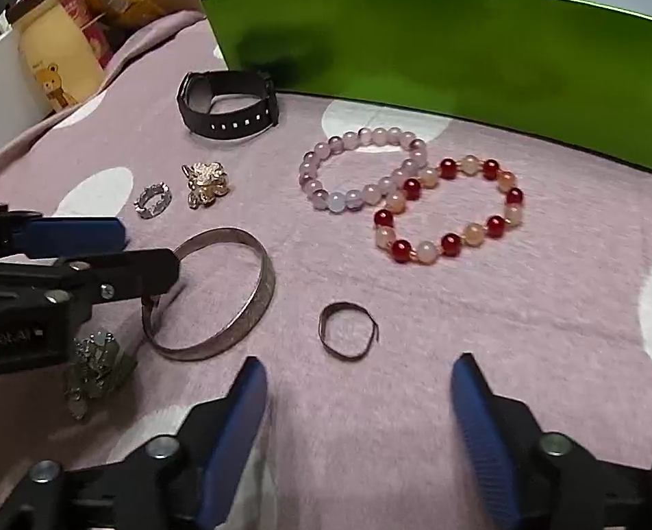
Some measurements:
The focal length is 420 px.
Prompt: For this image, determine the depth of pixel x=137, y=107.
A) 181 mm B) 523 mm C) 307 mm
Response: C

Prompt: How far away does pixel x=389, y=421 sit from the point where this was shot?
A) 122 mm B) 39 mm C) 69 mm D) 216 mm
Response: A

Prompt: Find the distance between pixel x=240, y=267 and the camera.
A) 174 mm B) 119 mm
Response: A

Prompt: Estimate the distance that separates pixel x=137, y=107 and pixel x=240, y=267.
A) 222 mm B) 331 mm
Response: A

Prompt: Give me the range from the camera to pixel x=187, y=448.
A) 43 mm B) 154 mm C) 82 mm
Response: C

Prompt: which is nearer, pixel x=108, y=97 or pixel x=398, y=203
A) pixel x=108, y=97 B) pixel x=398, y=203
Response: B

